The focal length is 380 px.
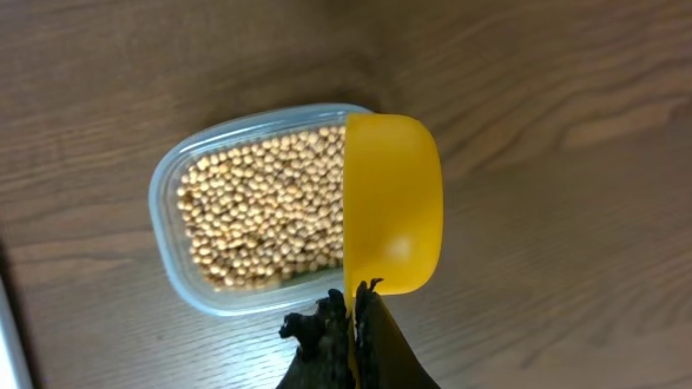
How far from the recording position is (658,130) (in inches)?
13.08

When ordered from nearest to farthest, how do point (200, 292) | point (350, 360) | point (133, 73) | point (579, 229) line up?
point (350, 360) < point (200, 292) < point (133, 73) < point (579, 229)

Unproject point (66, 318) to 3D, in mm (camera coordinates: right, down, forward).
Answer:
(-222, 99, 298)

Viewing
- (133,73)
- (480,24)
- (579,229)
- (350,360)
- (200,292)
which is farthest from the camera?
(579,229)

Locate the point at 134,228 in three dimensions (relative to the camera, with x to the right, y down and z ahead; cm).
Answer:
(-16.6, 2.6, 29.8)

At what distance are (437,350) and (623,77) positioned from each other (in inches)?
11.09

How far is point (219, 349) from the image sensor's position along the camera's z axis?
1.025 feet

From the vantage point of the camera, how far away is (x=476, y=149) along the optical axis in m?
0.318

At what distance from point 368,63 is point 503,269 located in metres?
0.207

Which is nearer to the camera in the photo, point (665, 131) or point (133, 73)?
point (133, 73)

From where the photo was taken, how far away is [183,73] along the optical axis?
29.2 cm

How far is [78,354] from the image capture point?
11.87 inches

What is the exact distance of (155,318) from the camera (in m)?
0.305

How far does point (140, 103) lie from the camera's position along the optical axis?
11.43 inches

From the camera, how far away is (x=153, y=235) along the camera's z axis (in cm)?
29.9

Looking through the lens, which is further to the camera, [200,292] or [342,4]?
[342,4]

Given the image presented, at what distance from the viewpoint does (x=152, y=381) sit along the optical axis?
0.309 m

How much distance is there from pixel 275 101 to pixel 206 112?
5.4 centimetres

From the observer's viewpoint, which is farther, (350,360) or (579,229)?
(579,229)

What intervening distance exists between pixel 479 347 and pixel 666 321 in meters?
0.176

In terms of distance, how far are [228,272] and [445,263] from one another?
0.580ft

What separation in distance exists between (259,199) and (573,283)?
0.279 meters

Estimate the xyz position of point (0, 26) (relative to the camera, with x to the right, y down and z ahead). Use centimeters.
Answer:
(-25.7, -12.5, 27.6)
